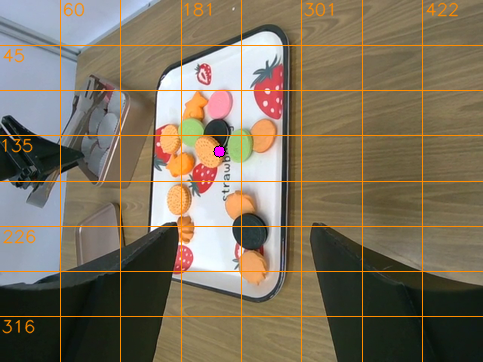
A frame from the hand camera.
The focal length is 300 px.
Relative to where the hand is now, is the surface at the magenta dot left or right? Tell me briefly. My answer: left.
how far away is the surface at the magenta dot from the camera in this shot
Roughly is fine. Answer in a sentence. It's roughly 16 inches from the lens.
